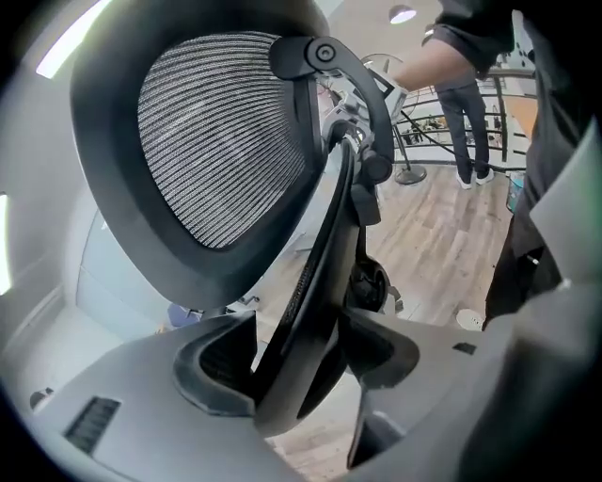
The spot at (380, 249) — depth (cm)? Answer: 109.9 cm
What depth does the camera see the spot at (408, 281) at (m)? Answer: 0.806 m
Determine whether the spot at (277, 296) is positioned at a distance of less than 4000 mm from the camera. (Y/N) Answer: Y
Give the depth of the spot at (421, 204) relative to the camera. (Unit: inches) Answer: 41.5 in
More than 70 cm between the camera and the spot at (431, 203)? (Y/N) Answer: Y
